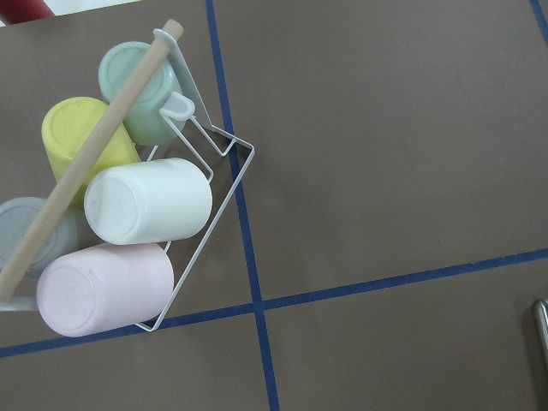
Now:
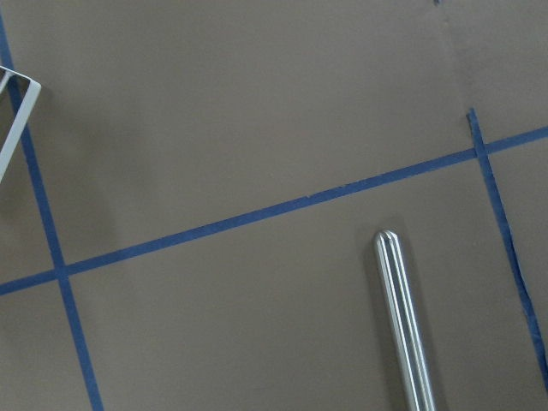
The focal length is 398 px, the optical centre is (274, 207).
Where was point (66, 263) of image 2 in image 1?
[263, 299]
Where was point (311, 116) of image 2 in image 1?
[476, 196]
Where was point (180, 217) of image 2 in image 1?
[362, 269]
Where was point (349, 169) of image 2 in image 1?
[509, 243]
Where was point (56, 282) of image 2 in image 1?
[253, 314]
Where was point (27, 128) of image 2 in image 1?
[241, 183]
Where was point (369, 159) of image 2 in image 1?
[525, 237]
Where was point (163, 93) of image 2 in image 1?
[353, 167]
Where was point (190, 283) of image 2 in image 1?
[368, 329]
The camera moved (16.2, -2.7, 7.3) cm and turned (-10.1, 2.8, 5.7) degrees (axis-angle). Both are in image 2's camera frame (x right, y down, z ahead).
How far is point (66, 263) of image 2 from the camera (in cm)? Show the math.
Match in image 1: (263, 299)
Lens distortion: small
With the camera's turn undone = (263, 299) rotated by (10.1, -2.8, -5.7) degrees = (250, 229)
Parallax in x = 250 - 66 = 184 px
Pixels from centre = 250 - 274 = -24 px
Depth = (focal length * move right - pixels from centre * move ahead) / parallax = (398 * 16.2 - (-24) * 7.3) / 184 = (6447.6 - (-175.2)) / 184 = 6622.8 / 184 = 36.0 cm
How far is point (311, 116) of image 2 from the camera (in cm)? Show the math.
Match in image 1: (476, 196)
Lens distortion: small
With the camera's turn undone = (476, 196) rotated by (10.1, -2.8, -5.7) degrees = (451, 107)
Parallax in x = 451 - 311 = 140 px
Pixels from centre = 451 - 274 = 177 px
Depth = (focal length * move right - pixels from centre * move ahead) / parallax = (398 * 16.2 - 177 * 7.3) / 140 = (6447.6 - 1292.1) / 140 = 5155.5 / 140 = 36.8 cm
